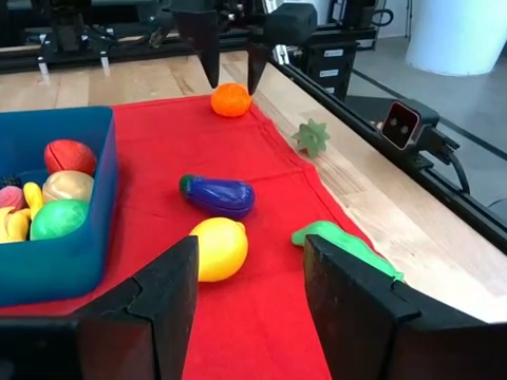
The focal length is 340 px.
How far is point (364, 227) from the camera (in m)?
0.292
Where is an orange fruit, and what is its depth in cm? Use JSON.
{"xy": [231, 99], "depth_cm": 44.6}
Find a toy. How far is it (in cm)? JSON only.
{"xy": [220, 232], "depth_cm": 23.7}
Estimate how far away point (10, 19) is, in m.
0.828
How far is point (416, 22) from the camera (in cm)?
311.4
